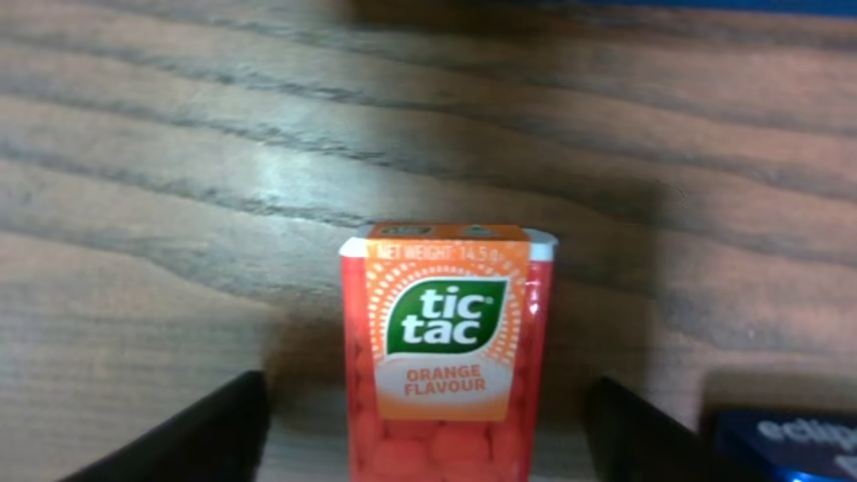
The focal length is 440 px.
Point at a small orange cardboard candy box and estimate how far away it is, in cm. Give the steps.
Pixel: (447, 281)
Opposite edges: (346, 352), (541, 352)
Size in the image = 541 - 346 = 195 px
True size: about 3.6 cm
Depth = focal length * true size / size in the image = 440 * 3.6 / 195 = 8.1 cm
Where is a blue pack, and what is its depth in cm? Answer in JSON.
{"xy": [796, 443], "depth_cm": 8.6}
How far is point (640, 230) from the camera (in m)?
0.090
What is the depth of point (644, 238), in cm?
9.0
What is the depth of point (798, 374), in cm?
9.5
